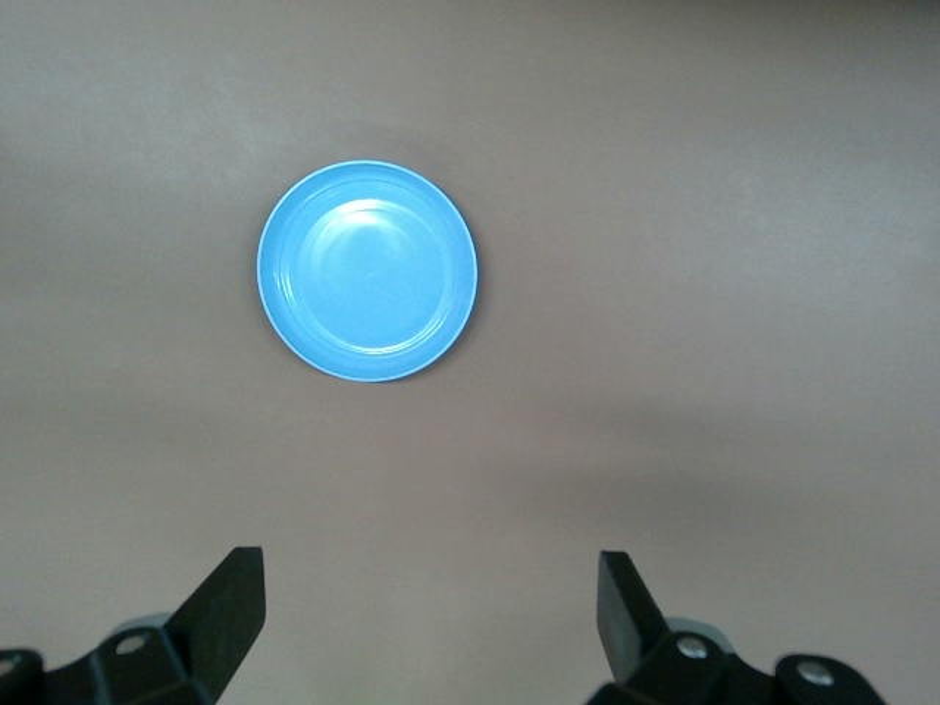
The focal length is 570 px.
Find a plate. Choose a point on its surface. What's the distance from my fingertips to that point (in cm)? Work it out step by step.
Where the fingertips would meet: at (436, 561), depth: about 16.4 cm
Plate: at (369, 272), depth: about 53.1 cm
Ahead = object depth - fingertip depth = 53.1 - 16.4 = 36.7 cm
Right of the fingertips: about -8.6 cm
Down from the fingertips: about -13.7 cm
Distance = sqrt(ahead^2 + right^2 + down^2) = sqrt(36.7^2 + (-8.6)^2 + (-13.7)^2) = 40.1 cm
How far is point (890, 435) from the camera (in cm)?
57.6
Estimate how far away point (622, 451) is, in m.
0.57
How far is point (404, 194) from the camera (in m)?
0.52
